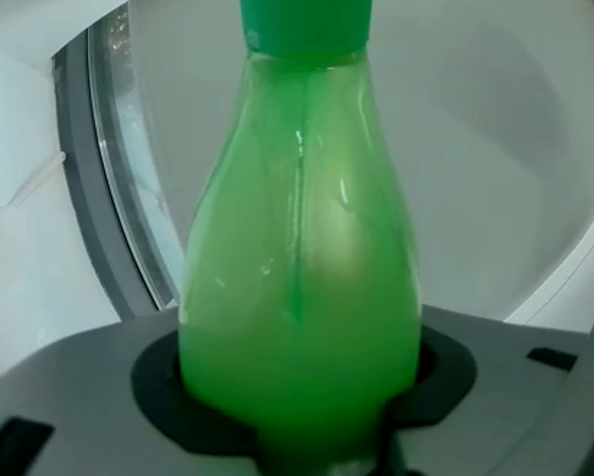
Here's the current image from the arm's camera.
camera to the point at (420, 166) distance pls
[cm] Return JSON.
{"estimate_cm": 15.1}
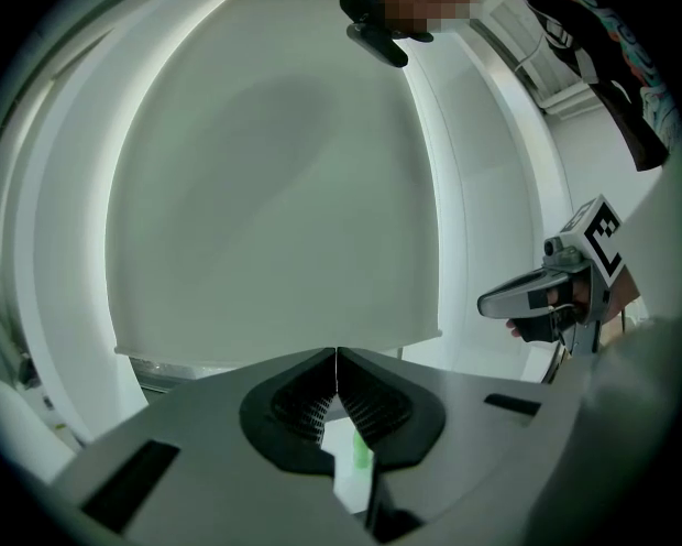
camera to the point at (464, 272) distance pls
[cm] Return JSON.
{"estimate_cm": 34.5}
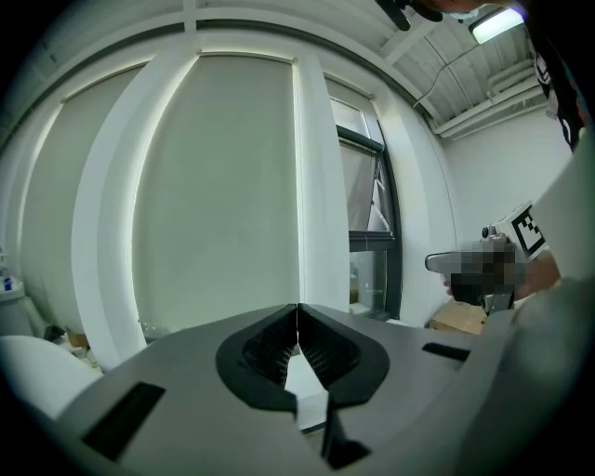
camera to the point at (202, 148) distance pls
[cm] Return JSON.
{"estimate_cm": 53.2}
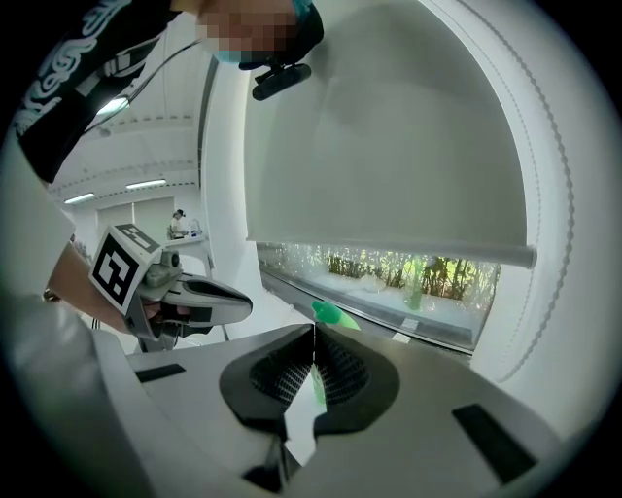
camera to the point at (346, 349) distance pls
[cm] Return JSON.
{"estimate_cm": 7.2}
